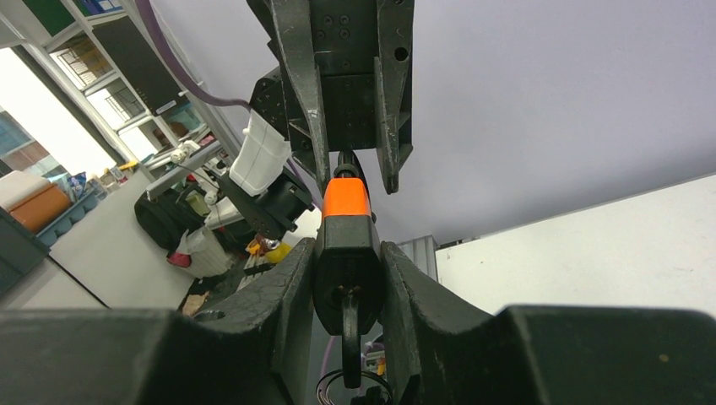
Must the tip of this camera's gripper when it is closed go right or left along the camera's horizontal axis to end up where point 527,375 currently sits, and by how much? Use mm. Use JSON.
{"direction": "right", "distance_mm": 17}

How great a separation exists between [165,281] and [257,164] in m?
2.50

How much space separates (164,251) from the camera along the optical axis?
2627mm

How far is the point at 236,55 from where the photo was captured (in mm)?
661

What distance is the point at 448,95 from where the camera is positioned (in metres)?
0.68

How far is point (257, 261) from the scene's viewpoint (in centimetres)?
112.2

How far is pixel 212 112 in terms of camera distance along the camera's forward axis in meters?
0.71

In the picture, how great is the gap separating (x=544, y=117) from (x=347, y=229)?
688 mm

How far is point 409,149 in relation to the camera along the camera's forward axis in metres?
0.25

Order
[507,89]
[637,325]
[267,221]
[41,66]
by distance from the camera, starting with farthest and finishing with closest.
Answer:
[41,66] → [507,89] → [267,221] → [637,325]

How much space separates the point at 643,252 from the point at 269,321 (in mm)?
740

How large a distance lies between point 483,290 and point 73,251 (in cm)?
235.5

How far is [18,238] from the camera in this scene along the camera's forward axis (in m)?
1.86

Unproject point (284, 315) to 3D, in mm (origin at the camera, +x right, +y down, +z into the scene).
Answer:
(-14, 23, 75)

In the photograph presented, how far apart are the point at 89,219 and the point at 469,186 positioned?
2383 millimetres

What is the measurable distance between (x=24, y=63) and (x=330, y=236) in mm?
3201

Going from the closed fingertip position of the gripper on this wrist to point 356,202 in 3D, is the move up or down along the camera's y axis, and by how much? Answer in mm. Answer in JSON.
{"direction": "up", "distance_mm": 18}

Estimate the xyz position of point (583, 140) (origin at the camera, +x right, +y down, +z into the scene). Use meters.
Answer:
(0.441, -0.119, 0.701)

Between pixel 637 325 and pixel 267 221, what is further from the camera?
pixel 267 221

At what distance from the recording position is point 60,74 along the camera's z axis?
2.33m

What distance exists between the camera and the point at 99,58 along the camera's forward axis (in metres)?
2.33

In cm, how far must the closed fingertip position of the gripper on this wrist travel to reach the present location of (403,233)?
74.4

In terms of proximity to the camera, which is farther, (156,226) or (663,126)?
(156,226)

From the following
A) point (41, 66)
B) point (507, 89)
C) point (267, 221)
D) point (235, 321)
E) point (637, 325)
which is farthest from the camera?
point (41, 66)

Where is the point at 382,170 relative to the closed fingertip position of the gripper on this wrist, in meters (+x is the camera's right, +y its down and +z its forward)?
(0.017, -0.035, 0.048)

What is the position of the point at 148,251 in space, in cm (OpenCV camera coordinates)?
(-143.4, 34.0, 252.0)
